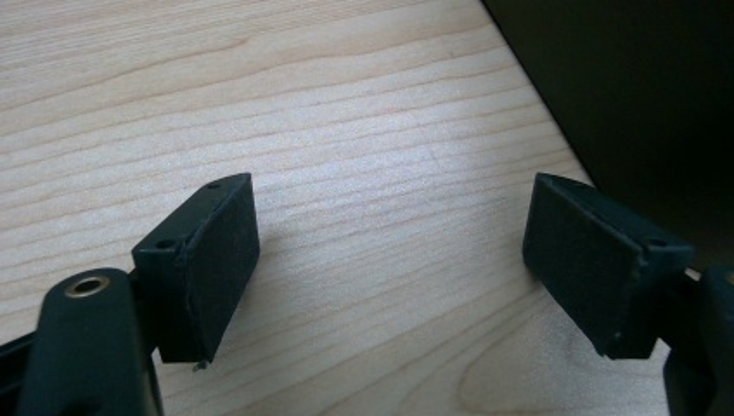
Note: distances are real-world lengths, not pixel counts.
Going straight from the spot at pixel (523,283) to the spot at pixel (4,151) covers 158 millimetres.
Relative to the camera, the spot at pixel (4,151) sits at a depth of 114 millimetres.
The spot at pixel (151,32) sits 136 millimetres from the camera.
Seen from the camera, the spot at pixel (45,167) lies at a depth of 112 millimetres.
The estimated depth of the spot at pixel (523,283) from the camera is 100 millimetres.
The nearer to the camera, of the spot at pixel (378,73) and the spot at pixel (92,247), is the spot at pixel (92,247).
